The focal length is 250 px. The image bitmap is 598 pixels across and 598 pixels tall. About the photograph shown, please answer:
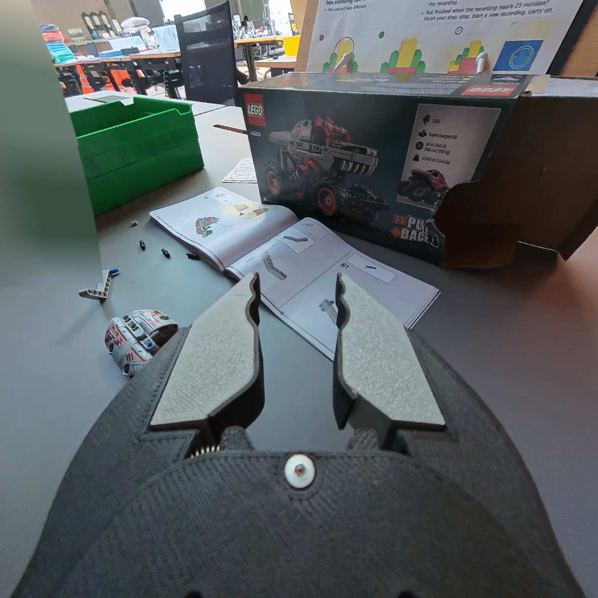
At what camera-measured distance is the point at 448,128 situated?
0.187 m

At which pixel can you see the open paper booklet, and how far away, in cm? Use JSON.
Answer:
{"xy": [310, 258], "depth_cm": 27.7}

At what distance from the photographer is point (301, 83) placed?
0.258 m

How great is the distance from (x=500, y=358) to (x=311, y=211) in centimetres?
25.0

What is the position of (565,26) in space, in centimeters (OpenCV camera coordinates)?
(23.9, -24.5, 22.5)

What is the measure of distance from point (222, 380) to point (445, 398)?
0.063 m

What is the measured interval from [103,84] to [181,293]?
657.0cm

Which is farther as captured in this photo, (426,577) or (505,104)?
(505,104)

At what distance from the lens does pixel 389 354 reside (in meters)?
0.082

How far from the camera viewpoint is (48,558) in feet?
0.137

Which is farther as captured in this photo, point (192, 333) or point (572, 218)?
point (572, 218)

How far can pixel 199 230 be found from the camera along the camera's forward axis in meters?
0.335

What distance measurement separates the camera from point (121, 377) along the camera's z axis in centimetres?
21.0

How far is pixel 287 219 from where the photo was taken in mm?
328

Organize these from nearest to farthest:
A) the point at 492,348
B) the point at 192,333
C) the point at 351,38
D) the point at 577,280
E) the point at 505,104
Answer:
the point at 192,333 → the point at 505,104 → the point at 492,348 → the point at 577,280 → the point at 351,38

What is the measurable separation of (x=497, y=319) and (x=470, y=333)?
30mm

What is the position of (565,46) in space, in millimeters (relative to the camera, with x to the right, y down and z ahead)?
(242, -229, 228)

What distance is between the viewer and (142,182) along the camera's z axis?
0.427 m
